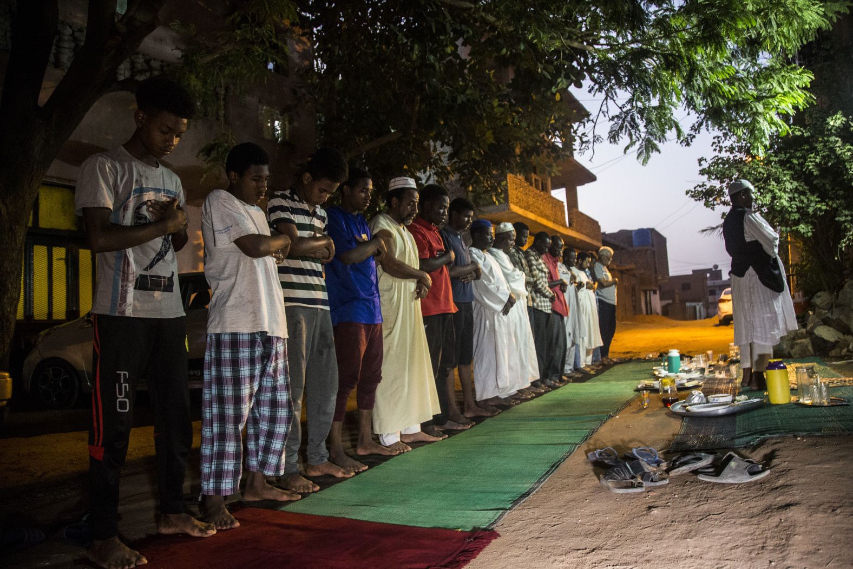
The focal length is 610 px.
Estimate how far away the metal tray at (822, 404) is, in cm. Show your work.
Opposite edges: (793, 403), (847, 400)
Physical span parallel to the image plane ≈ 37.3 cm
Span in the image = √((847 − 793)² + (403 − 400)²) = 54 px
Depth = focal length × physical span / span in the image = 610 × 37.3 / 54 = 421.4 cm
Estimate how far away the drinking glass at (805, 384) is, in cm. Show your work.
Opposite edges: (805, 364), (809, 401)
Physical span parallel to the image plane ≈ 27.2 cm
Span in the image = √((809 − 805)² + (401 − 364)²) = 37 px
Depth = focal length × physical span / span in the image = 610 × 27.2 / 37 = 448.4 cm
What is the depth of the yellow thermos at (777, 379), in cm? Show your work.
Opposite edges: (775, 360), (780, 404)
Physical span parallel to the image plane ≈ 33.0 cm
Span in the image = √((780 − 775)² + (404 − 360)²) = 44 px
Depth = focal length × physical span / span in the image = 610 × 33.0 / 44 = 457.5 cm
